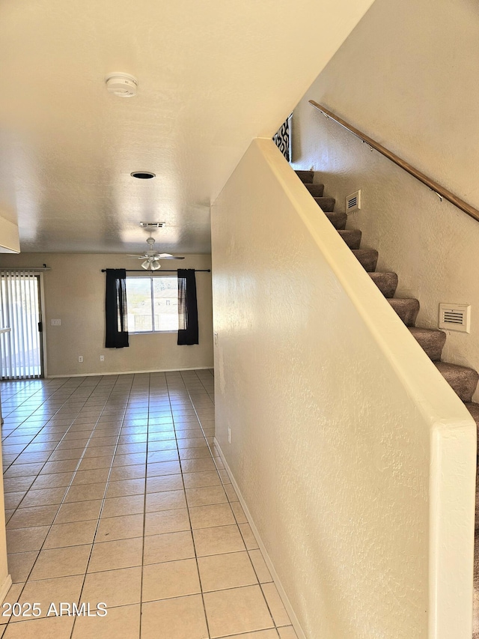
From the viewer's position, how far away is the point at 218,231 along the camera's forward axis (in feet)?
11.3

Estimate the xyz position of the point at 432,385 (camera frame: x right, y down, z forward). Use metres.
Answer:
(0.47, 0.16, 0.95)

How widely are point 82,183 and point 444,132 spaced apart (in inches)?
98.3

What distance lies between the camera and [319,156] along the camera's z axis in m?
3.72

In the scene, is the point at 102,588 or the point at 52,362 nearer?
the point at 102,588

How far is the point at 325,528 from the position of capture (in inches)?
55.9

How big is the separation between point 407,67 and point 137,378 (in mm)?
6431

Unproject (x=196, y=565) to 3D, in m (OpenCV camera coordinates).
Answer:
(-0.25, 1.40, 2.22)

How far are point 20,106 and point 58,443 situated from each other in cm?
341

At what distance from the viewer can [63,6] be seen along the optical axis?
116cm

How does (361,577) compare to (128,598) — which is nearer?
(361,577)

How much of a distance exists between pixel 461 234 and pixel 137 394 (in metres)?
5.28

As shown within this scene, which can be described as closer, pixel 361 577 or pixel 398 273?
pixel 361 577

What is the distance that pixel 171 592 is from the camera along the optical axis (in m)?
2.01

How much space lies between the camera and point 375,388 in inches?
42.7

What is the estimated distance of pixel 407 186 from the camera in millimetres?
2520

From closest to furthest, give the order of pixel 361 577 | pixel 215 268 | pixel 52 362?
pixel 361 577, pixel 215 268, pixel 52 362

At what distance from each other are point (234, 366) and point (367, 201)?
5.30 ft

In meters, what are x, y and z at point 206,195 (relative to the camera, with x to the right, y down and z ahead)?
(-0.28, -1.08, 3.39)

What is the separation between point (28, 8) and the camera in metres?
1.17

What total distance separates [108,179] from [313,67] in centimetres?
188

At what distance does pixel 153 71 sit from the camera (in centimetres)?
150

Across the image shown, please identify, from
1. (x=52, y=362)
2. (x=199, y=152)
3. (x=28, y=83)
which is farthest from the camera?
(x=52, y=362)
